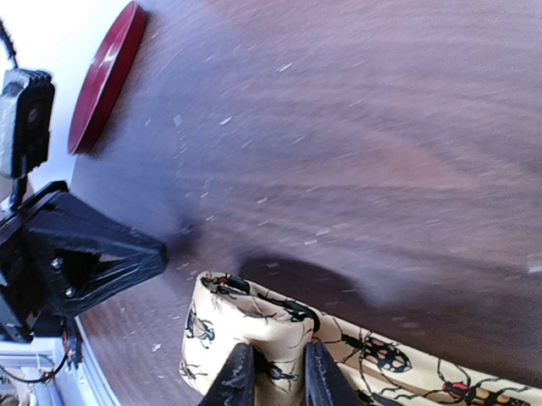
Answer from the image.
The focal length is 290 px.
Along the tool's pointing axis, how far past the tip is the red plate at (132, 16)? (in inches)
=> ~13.2 in.
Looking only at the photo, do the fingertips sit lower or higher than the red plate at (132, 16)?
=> Lower.
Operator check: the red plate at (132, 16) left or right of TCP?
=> Left.
